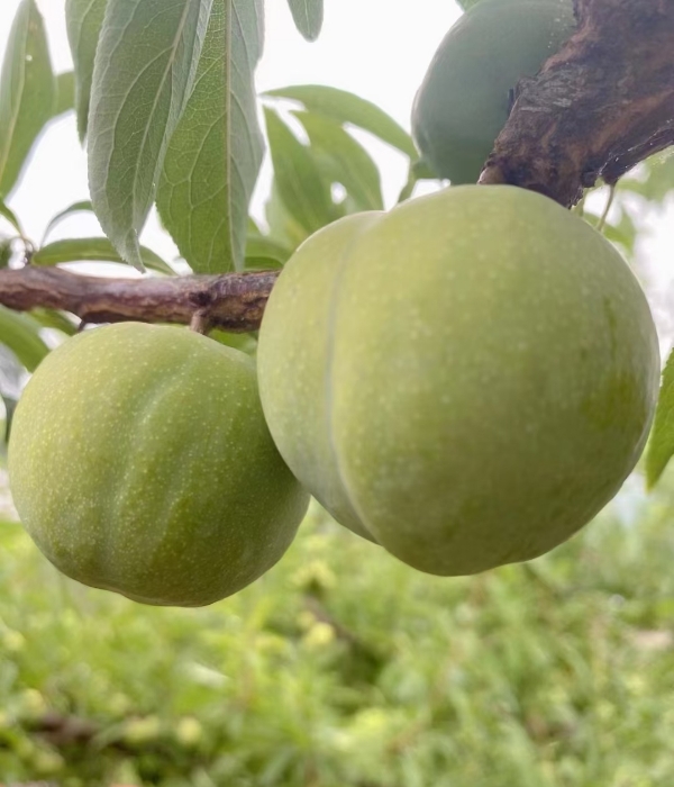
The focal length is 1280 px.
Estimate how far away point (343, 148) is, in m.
0.289
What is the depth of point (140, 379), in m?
0.191
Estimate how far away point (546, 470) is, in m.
0.160
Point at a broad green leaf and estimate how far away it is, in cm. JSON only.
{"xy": [349, 112], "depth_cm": 28.4}
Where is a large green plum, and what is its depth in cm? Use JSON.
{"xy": [460, 374], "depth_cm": 15.7}
